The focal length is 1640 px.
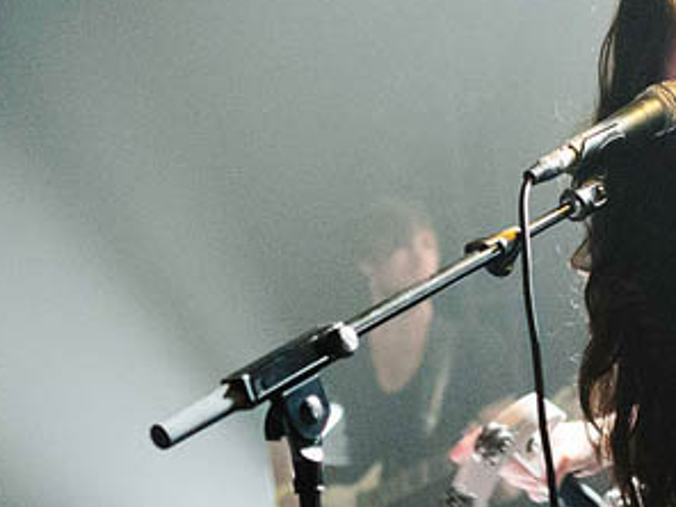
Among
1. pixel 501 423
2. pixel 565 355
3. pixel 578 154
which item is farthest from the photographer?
pixel 565 355

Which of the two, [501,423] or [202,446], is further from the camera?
[202,446]

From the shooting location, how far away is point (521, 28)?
3714 millimetres

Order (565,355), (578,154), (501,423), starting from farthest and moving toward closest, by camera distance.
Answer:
1. (565,355)
2. (501,423)
3. (578,154)

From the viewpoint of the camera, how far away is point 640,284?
5.94 ft

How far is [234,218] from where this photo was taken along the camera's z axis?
399cm

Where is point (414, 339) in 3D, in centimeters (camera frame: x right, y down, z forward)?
(18, 20, 377)

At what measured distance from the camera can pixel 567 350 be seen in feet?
11.7

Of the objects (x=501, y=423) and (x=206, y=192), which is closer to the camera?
(x=501, y=423)

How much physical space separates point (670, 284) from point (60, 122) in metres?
2.52

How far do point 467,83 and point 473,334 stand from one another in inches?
22.5

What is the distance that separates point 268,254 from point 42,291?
545 mm

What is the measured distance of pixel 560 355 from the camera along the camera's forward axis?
356 centimetres

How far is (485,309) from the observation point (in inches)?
147

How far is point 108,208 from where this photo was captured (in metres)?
4.04

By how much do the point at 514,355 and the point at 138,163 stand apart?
41.2 inches

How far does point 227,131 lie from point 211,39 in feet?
0.72

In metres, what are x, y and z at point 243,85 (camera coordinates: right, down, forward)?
(-0.22, -0.40, 3.95)

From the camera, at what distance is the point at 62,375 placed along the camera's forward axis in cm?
392

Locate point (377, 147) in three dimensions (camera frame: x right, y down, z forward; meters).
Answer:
(0.09, -0.25, 3.85)

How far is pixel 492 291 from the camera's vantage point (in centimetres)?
372

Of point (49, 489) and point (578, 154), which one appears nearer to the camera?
point (578, 154)

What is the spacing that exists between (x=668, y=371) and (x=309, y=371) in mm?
459
